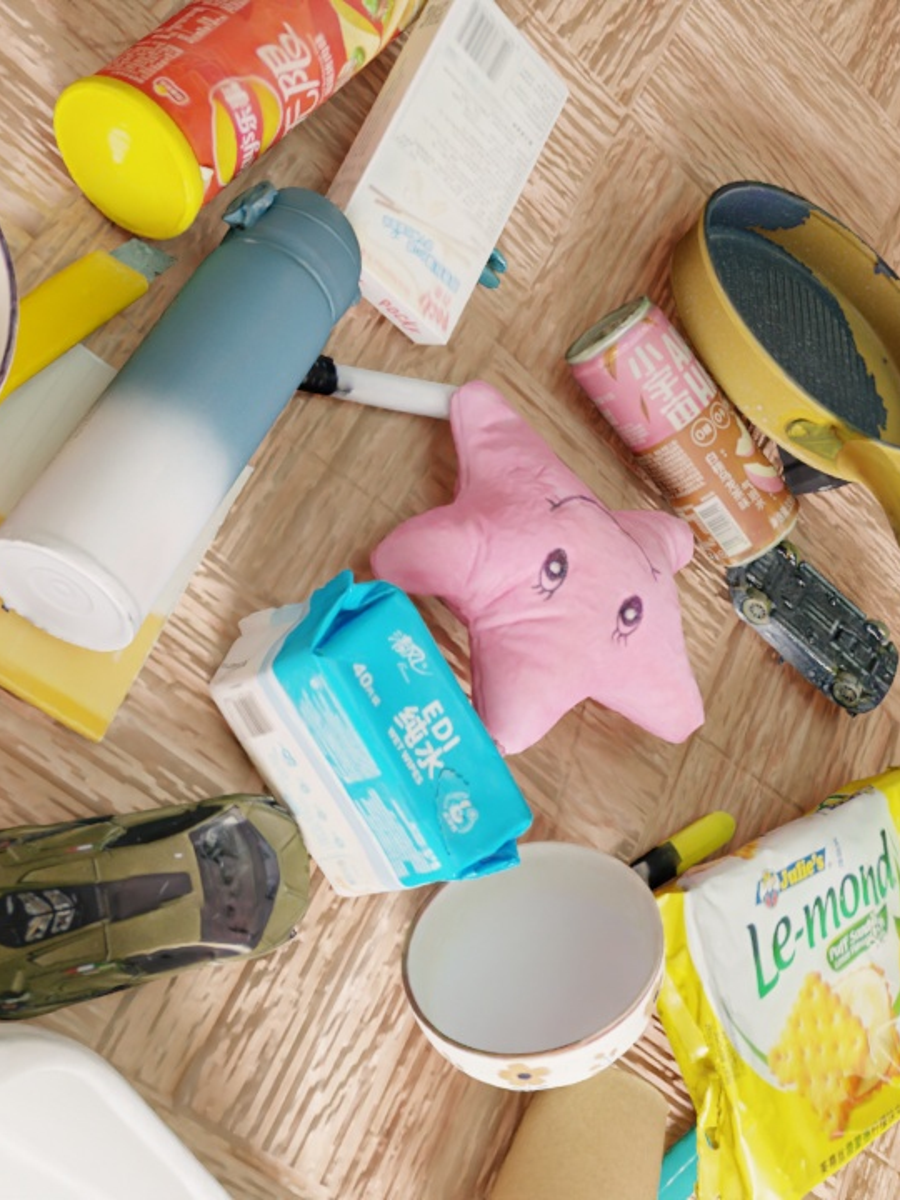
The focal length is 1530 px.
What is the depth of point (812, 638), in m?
0.854
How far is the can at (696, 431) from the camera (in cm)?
82.3
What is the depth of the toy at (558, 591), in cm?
72.7
